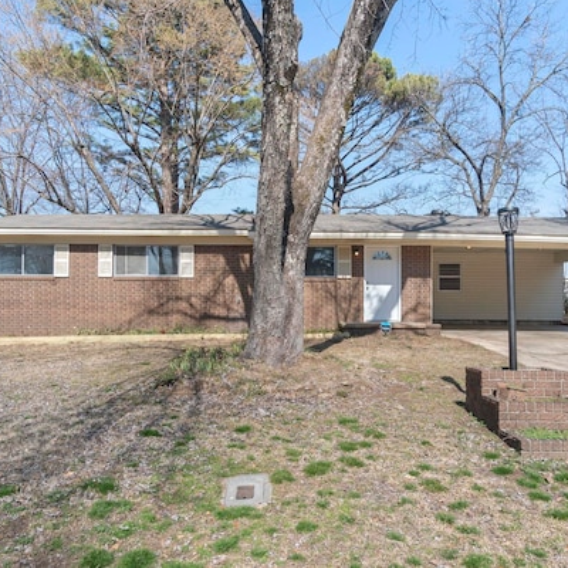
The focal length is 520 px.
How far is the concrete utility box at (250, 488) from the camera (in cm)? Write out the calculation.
Edges: (222, 491), (271, 491)
Physical span ≈ 33.7 cm
Span in pixels = 271 − 222 = 49 px
Distance from the camera = focal length × physical span ÷ span in pixels = 520 × 33.7 ÷ 49 = 357.6 cm
